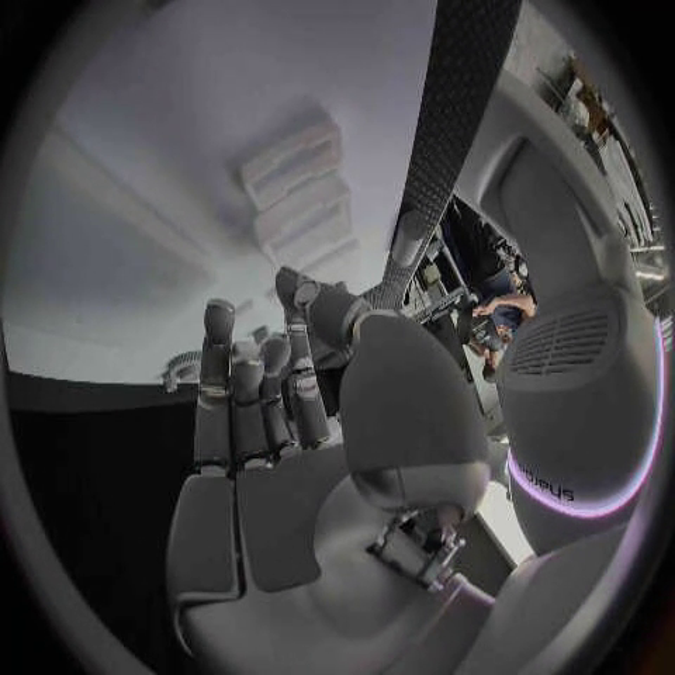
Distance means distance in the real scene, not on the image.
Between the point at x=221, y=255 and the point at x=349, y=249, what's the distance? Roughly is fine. 128 millimeters
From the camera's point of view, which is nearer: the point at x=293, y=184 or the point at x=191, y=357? The point at x=293, y=184
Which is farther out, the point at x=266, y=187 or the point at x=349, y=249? The point at x=349, y=249
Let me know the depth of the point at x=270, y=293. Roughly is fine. 194 millimeters
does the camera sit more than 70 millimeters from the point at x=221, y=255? Yes
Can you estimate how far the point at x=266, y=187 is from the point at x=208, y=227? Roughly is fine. 43 millimeters
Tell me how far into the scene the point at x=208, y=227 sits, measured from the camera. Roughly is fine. 97 millimeters
